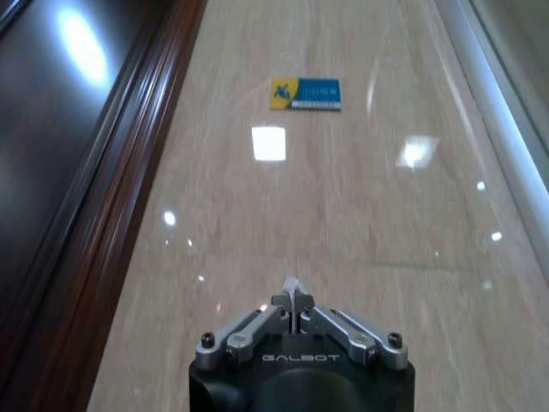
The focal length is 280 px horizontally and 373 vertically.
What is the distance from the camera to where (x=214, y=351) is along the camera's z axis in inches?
4.95
